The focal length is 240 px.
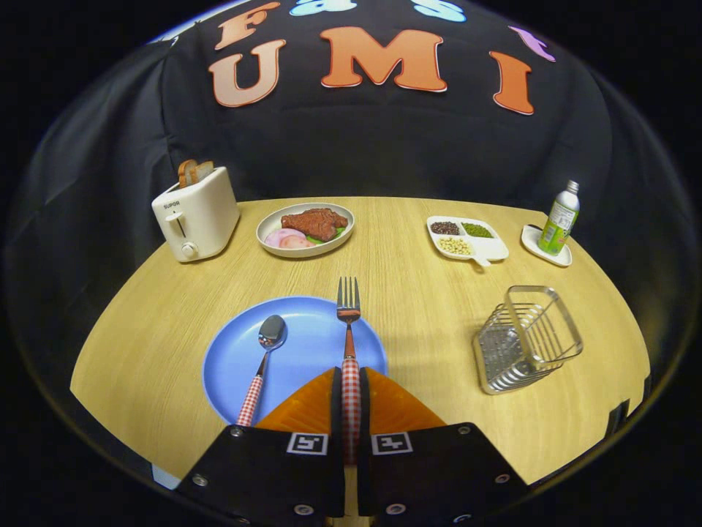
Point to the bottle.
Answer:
(560, 218)

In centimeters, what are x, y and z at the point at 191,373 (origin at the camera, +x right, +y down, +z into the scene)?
(-19.7, 15.2, 21.6)

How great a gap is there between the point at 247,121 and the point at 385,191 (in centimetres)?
52.5

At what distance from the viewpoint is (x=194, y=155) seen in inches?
26.00

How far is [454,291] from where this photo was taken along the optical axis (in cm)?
33.3

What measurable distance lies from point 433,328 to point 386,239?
0.231 metres

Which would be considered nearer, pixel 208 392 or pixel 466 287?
pixel 208 392

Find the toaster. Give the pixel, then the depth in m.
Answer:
(197, 212), 0.351 m

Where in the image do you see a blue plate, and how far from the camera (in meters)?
(301, 329), 0.281 meters

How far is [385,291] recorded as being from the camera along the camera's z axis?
0.343m

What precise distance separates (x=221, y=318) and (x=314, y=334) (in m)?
0.145

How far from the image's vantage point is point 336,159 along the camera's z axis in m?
0.658

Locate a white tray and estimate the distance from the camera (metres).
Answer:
(495,250), 0.391 metres

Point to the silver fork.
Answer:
(348,307)

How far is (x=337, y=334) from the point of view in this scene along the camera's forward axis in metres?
0.272

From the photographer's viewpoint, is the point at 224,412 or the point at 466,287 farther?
the point at 466,287

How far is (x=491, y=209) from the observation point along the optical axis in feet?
1.886

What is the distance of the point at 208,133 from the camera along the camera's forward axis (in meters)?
0.605

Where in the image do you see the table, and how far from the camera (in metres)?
(418, 293), 0.337 metres

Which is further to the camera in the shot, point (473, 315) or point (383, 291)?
point (383, 291)

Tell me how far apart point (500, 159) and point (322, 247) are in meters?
0.641

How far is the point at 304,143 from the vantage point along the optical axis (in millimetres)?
629

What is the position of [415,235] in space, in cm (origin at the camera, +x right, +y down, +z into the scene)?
(13.0, -6.6, 46.8)
